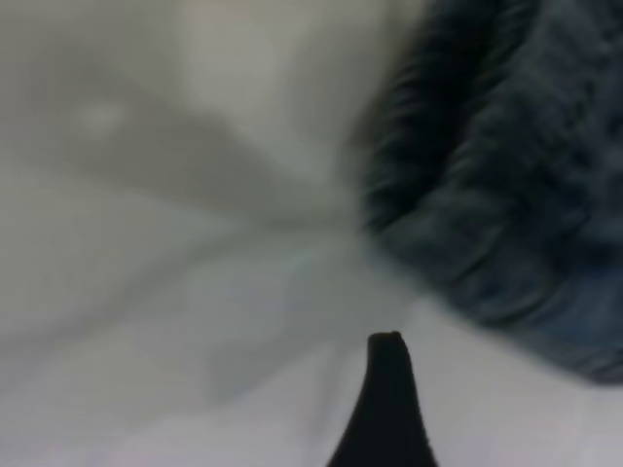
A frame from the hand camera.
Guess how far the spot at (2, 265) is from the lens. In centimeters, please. roughly 11.0 cm
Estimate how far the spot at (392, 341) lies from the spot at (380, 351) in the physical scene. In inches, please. roughly 0.3 in
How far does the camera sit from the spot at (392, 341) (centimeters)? roughly 12.1 cm
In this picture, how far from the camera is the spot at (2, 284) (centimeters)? roughly 11.1 cm
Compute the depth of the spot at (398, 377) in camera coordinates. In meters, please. roughly 0.105 m
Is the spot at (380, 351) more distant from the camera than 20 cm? no
